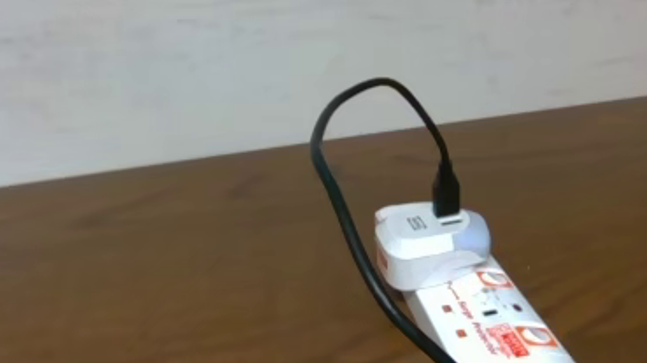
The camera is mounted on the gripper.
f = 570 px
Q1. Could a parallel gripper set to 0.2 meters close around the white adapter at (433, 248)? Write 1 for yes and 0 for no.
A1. 1

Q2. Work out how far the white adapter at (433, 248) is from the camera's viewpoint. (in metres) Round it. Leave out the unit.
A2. 0.34

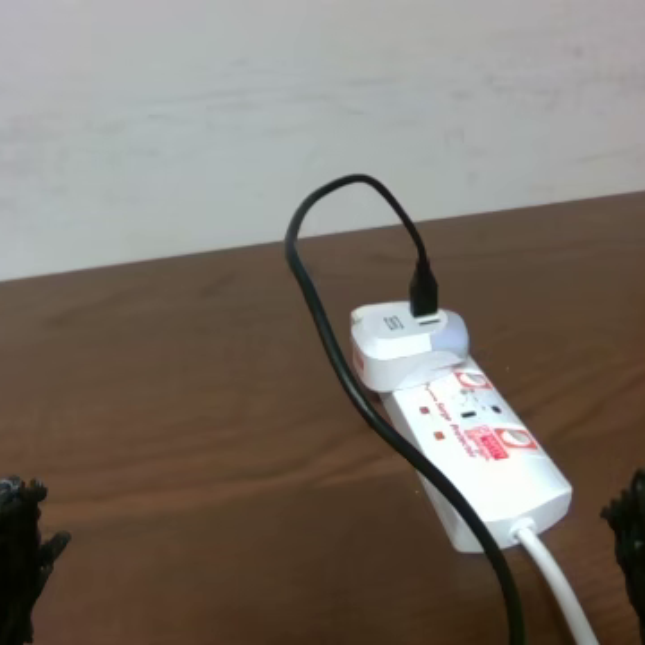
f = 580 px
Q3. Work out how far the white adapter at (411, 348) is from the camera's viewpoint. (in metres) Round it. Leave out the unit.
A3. 0.34

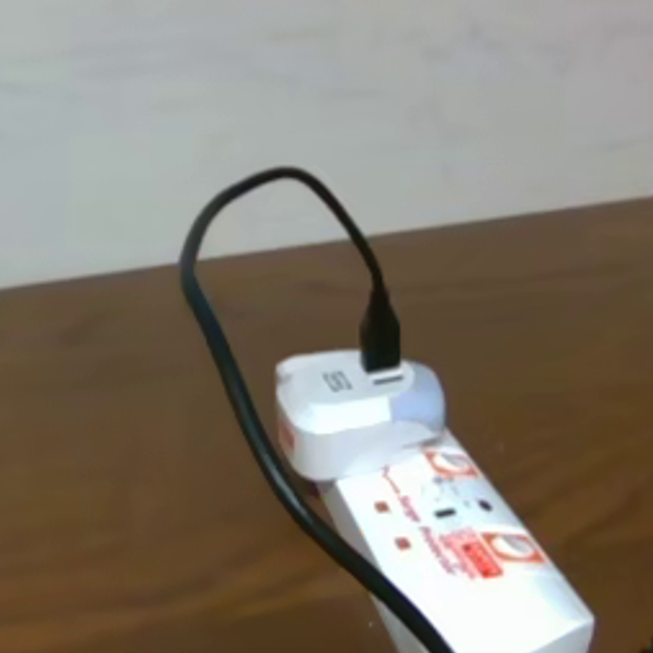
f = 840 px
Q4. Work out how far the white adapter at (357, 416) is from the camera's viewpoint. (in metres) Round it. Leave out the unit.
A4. 0.34

